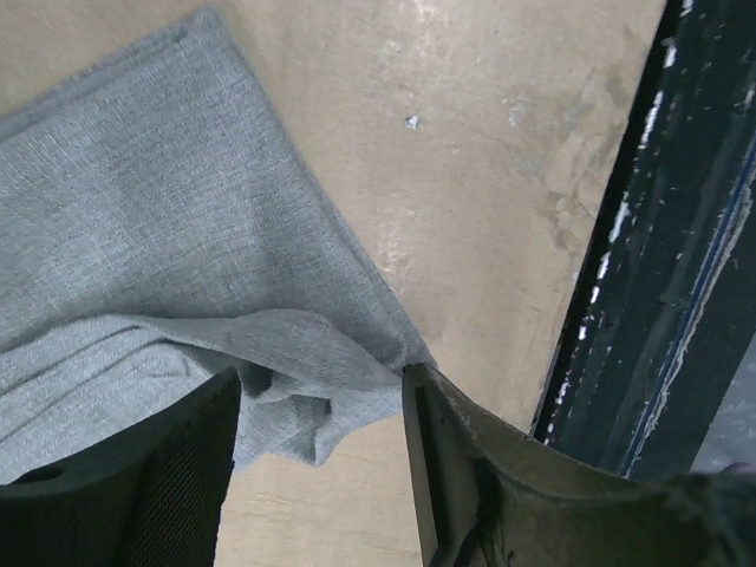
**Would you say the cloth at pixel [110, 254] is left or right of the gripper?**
left

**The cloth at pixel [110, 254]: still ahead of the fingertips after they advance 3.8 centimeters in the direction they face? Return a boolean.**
true

